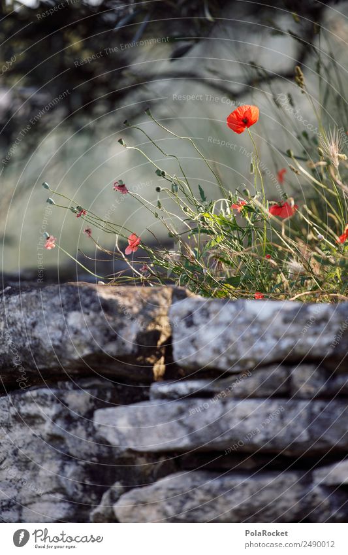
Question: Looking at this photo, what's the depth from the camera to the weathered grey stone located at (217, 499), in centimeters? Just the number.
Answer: 136.8

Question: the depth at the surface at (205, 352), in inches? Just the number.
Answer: 54.2

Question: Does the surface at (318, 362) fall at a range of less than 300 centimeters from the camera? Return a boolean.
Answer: True

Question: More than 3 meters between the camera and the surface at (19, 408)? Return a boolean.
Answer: False

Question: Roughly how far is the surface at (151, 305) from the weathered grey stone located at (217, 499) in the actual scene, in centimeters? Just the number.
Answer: 32.7

